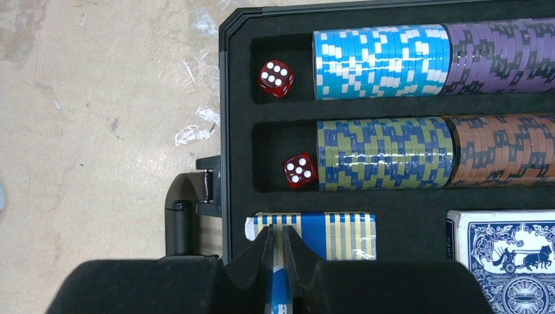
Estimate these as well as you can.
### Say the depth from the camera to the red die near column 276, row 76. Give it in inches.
6.7 in

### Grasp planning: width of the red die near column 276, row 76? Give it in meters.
0.020 m

